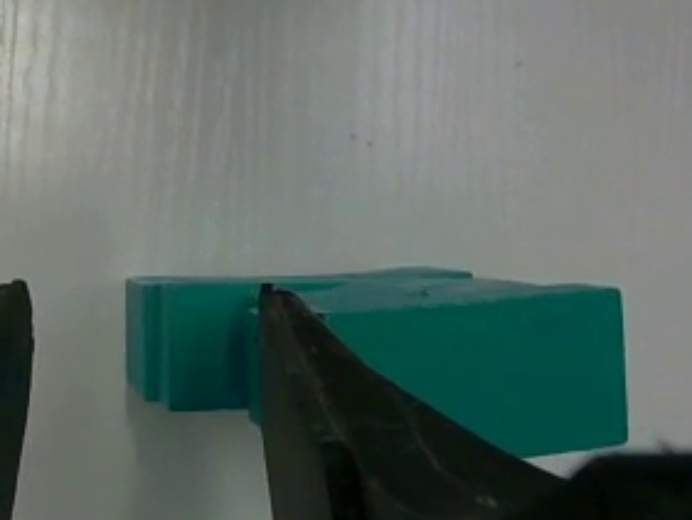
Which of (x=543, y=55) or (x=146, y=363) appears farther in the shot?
(x=543, y=55)

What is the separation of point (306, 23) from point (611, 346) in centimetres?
11.3

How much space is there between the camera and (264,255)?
231 mm

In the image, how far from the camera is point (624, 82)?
265 mm

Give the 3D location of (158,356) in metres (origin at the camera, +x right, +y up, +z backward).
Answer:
(-0.038, -0.019, -0.193)

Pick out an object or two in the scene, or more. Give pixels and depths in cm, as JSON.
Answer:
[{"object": "tower", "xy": [446, 353], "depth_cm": 15.0}]

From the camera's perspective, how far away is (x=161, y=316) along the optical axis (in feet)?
0.63

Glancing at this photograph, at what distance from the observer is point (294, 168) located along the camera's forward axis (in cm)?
23.3

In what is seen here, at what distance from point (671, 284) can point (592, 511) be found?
0.792 ft

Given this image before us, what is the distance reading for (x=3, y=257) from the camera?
0.21 m

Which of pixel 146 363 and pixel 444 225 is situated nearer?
pixel 146 363

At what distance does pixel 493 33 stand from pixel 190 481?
0.439ft

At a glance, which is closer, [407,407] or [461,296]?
[407,407]

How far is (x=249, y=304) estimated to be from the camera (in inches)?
7.52

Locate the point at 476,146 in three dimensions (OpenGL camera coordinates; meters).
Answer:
(0.032, 0.029, -0.250)

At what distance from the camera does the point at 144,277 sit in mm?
218

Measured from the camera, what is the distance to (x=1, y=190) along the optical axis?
20.7 centimetres

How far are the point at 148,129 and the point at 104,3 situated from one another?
31 millimetres
